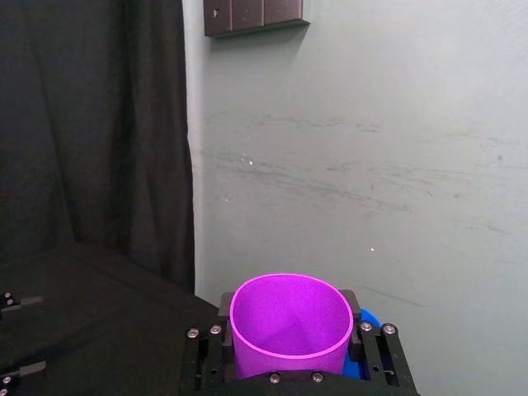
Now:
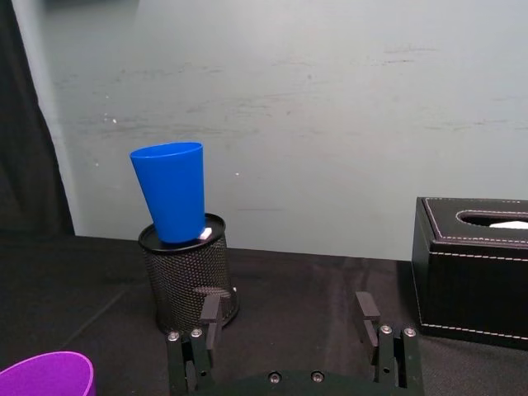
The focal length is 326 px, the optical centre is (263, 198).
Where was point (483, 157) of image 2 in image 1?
out of view
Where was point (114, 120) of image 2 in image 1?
[250, 162]
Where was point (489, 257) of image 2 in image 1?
out of view
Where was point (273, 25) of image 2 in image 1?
[460, 88]
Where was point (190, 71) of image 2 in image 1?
[341, 126]
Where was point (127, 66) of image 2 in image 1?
[274, 111]
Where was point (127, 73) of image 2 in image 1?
[272, 118]
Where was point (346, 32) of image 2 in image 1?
out of view
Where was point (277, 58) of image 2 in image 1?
[456, 128]
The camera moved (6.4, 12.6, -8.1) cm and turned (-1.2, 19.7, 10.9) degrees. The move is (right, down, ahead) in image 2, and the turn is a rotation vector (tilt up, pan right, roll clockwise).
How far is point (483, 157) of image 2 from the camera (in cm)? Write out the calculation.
In image 1: out of view, so can't triangulate
Estimated depth ≈ 63.1 cm
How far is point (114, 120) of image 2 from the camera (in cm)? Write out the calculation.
In image 1: (250, 162)
Lens distortion: small
Corrected for the turn = (250, 162) rotated by (1.2, -19.7, -10.9) degrees = (124, 167)
Parallax in y = 167 − 120 = 47 px
Pixels from centre = 167 − 198 = -31 px
Depth = (focal length × move down − pixels from centre × move ahead) / parallax = (326 × 12.6 − (-31) × (-8.1)) / 47 = (4107.6 − 251.1) / 47 = 3856.5 / 47 = 82.1 cm
